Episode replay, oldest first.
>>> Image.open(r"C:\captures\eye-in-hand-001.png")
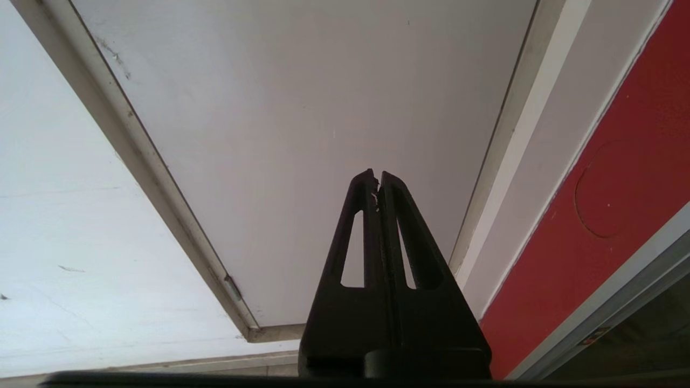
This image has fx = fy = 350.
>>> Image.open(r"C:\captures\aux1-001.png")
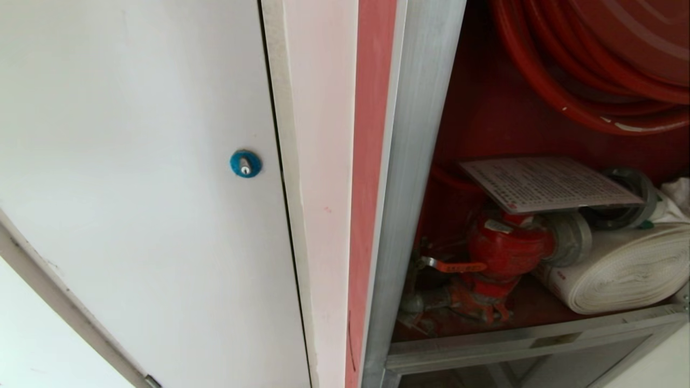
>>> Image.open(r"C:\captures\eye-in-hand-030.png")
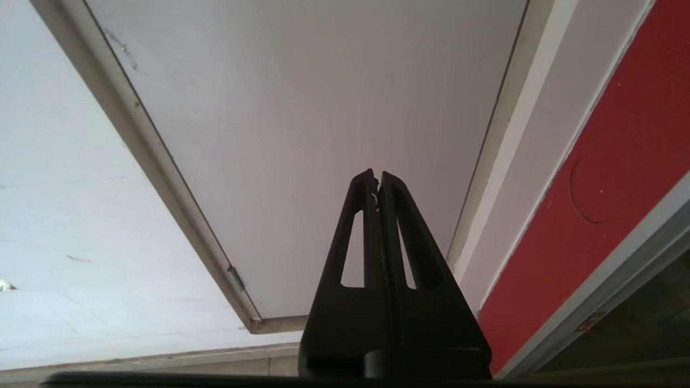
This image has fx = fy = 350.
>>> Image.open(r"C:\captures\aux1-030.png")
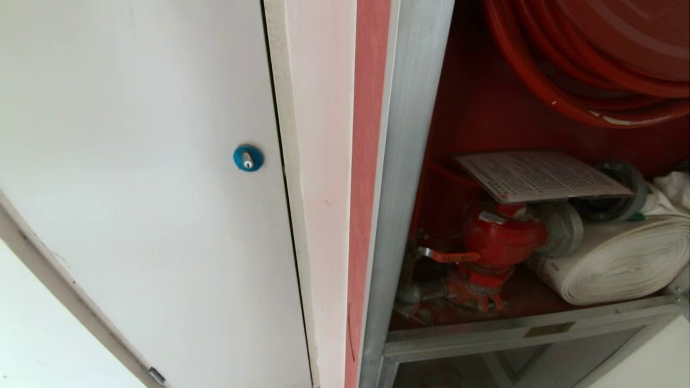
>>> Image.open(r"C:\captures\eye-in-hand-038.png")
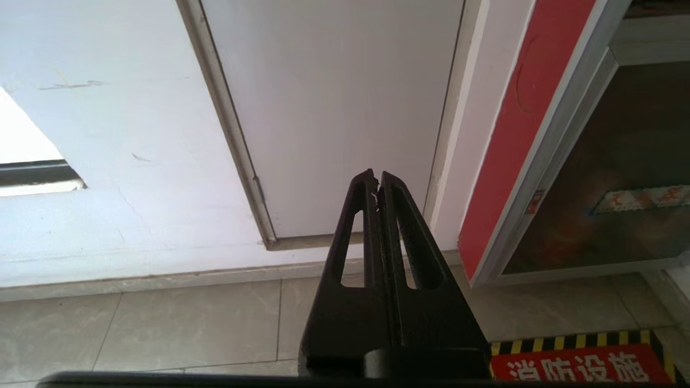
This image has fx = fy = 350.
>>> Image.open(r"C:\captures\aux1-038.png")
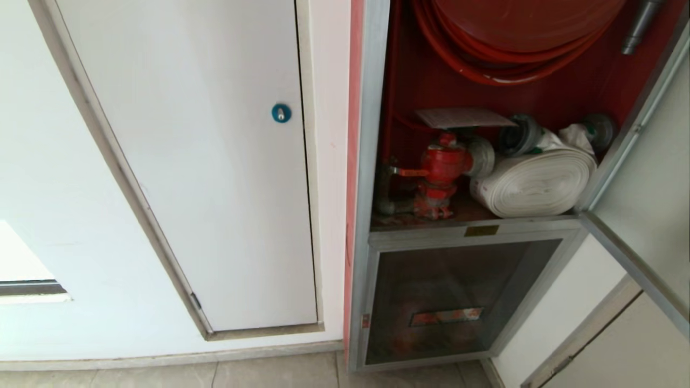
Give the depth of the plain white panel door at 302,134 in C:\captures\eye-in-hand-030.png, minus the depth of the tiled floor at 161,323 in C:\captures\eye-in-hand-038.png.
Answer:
-714 mm.
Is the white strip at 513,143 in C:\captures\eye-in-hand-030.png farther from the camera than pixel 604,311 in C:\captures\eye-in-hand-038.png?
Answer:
No.
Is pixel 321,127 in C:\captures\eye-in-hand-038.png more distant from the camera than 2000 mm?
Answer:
No.
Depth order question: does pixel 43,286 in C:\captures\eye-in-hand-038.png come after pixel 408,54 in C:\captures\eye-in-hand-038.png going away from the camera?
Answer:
Yes.
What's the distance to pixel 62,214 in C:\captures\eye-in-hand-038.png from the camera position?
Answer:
~1031 mm.
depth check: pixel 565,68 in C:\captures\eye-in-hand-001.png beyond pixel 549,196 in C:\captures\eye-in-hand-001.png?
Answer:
No.
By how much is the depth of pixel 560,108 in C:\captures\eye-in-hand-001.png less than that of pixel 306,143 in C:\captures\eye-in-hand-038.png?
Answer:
450 mm.
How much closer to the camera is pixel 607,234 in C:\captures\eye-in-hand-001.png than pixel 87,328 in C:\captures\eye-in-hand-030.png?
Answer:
438 mm.
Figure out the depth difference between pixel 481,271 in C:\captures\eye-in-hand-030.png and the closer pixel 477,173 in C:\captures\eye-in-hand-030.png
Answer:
~196 mm.
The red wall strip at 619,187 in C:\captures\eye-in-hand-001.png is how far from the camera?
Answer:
~463 mm.
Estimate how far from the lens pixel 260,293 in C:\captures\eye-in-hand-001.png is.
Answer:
~856 mm.
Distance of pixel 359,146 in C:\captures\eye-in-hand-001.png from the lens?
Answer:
~541 mm.
